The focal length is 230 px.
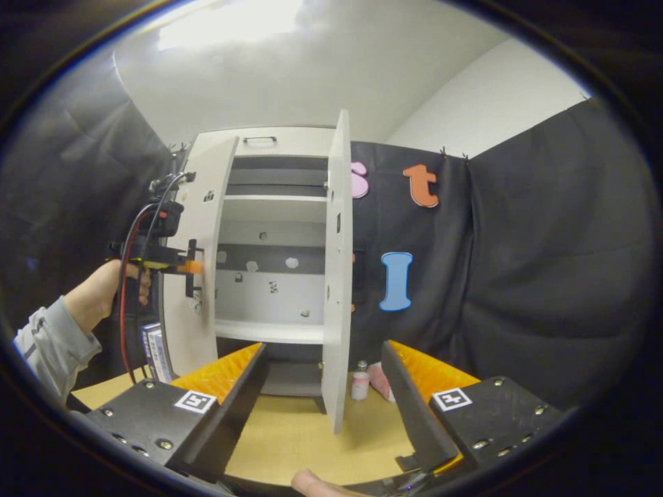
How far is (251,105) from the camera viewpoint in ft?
6.023

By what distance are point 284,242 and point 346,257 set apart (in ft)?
1.881

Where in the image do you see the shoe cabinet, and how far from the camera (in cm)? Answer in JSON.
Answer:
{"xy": [268, 141], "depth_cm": 64.5}

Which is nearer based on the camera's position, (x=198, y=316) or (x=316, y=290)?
(x=198, y=316)

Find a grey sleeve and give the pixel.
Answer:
[50, 342]

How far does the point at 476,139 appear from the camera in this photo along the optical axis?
3.601ft

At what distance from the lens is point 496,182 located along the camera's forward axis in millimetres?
889

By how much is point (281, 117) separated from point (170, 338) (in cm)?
264.3

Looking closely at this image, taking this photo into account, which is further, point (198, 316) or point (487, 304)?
point (487, 304)

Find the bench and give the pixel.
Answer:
[295, 442]

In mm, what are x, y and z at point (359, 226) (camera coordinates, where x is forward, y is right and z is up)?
(1033, 133, 117)

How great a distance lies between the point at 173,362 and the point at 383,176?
4.294 feet

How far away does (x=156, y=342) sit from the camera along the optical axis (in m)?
0.545

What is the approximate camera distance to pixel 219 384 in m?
0.089

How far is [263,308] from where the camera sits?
860mm

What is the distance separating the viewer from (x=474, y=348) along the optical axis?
878 millimetres

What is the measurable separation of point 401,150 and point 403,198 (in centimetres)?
37.5

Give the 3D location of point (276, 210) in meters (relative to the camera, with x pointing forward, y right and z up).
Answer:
(0.776, -0.199, 0.156)

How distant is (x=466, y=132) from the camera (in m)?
1.182

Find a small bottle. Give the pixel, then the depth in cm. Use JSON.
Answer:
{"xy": [359, 383], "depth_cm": 68.9}

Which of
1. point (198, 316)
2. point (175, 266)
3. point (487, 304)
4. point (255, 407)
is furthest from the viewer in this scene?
point (487, 304)
